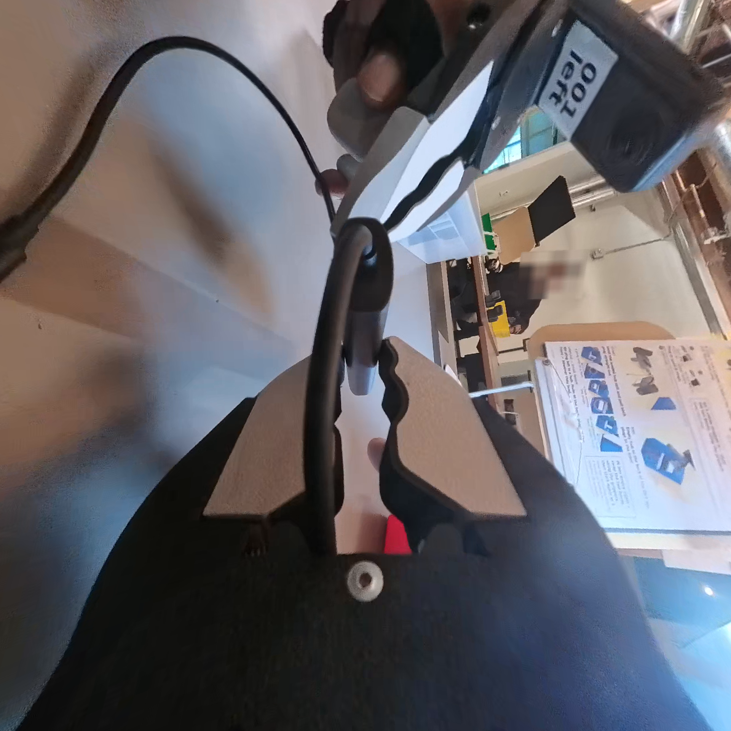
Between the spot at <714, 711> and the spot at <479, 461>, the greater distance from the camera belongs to the spot at <714, 711>.
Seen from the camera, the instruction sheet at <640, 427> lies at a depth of 0.47 m.
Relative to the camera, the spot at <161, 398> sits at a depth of 0.11 m.
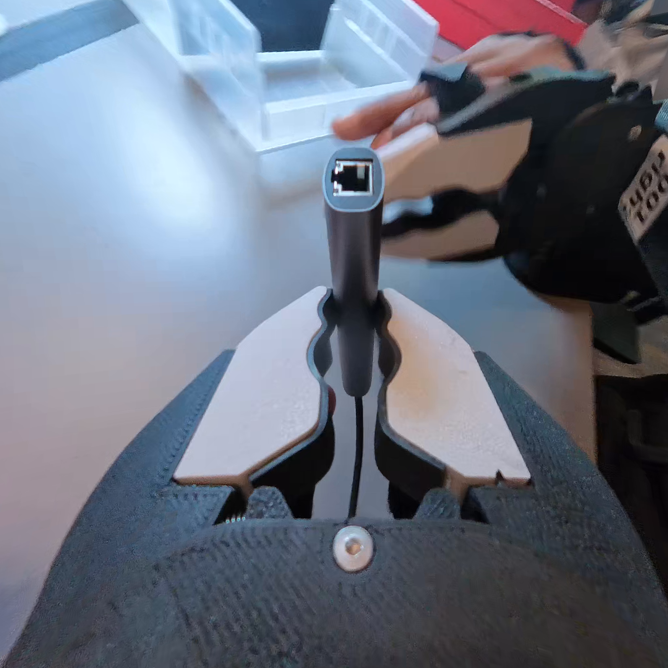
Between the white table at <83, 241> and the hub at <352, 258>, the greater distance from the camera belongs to the white table.
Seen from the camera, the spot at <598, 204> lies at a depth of 0.17 m.
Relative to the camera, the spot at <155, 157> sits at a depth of 0.28 m.
